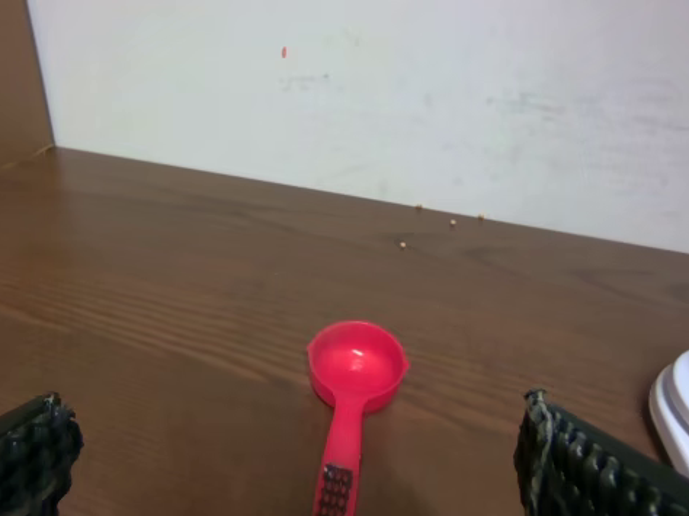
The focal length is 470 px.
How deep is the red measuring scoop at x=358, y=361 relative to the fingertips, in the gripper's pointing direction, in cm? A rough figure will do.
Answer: 19
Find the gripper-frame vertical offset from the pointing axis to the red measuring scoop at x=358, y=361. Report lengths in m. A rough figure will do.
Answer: down: 0.13
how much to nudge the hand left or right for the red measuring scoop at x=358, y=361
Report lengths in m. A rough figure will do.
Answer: right: 0.04
